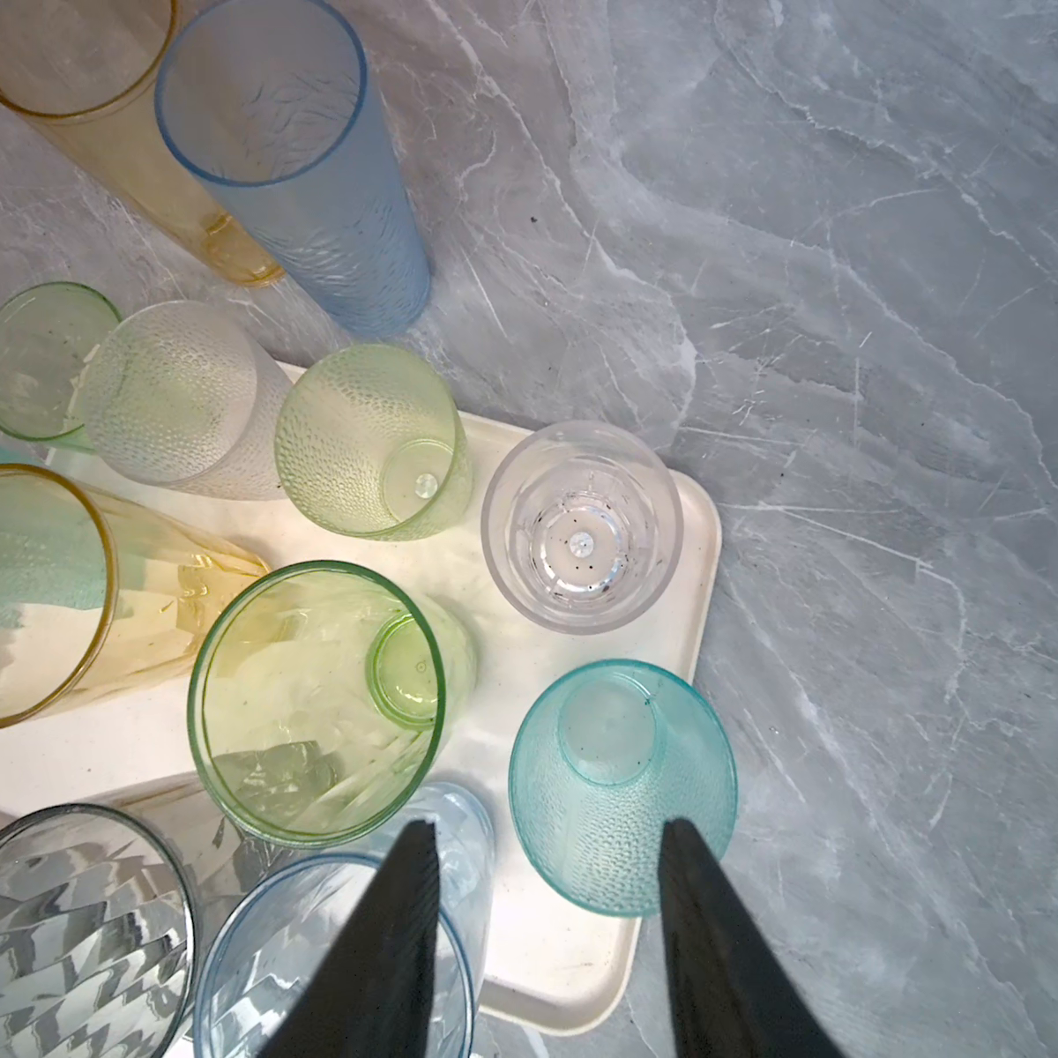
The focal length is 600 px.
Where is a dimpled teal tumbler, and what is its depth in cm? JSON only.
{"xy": [663, 777], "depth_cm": 20.8}
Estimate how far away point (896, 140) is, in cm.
37.3
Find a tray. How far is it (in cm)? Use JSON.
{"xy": [557, 957], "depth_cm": 30.1}
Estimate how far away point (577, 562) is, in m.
0.329
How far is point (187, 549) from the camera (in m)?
0.248
